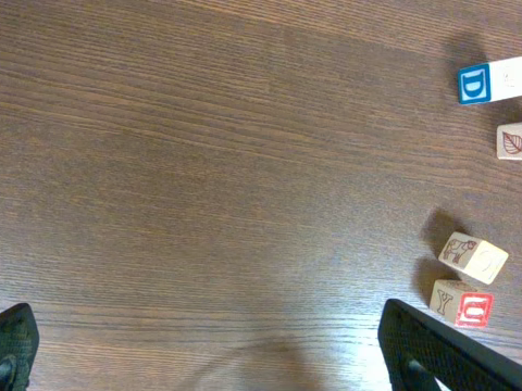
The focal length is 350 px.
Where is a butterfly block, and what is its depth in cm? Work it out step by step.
Pixel: (469, 255)
Endpoints: (465, 273), (481, 240)
Size in the image = √((481 − 465)² + (273 − 240)²) = 37 px
True size ≈ 3.1 cm
Depth = focal length × true size ÷ size in the image = 350 × 3.1 ÷ 37 = 29.3 cm
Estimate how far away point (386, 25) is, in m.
0.287
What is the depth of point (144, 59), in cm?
26.9
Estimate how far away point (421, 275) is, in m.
0.323
